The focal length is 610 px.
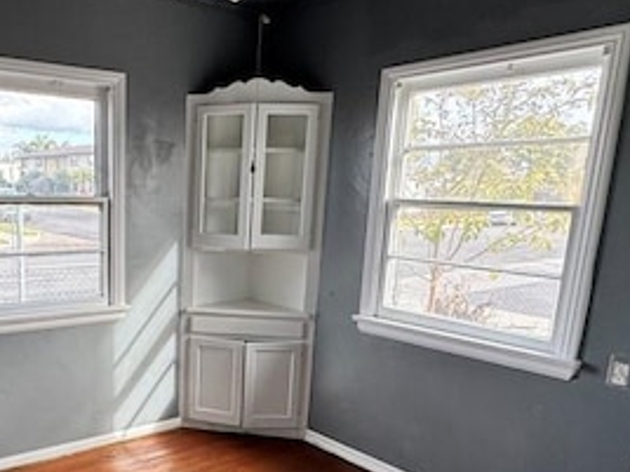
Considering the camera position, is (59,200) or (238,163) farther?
(238,163)

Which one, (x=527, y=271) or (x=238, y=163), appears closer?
(x=527, y=271)

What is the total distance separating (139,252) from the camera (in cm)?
342

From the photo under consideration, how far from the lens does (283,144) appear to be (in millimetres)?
3673

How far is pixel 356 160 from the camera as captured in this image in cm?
356

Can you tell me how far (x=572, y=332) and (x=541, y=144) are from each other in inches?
31.6

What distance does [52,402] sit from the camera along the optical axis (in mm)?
3042

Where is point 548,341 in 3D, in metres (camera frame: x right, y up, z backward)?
(0.93, -0.48, -2.92)

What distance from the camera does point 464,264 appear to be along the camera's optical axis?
3203 millimetres

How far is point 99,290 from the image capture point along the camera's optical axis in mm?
3259

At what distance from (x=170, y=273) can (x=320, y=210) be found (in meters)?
0.95

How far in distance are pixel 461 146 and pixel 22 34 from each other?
7.06 feet

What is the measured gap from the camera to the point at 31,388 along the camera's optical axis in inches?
116

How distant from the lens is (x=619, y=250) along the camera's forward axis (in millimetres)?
2768

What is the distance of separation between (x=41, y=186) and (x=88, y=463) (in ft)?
5.01

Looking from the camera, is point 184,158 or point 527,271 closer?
point 527,271

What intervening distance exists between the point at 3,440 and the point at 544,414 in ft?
8.49

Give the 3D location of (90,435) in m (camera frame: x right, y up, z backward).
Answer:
(-1.30, -1.16, -3.23)

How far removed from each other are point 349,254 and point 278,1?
151 cm

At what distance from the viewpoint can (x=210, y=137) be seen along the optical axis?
12.1 ft

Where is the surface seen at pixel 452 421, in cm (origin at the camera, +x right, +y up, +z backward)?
(62, -93, -316)
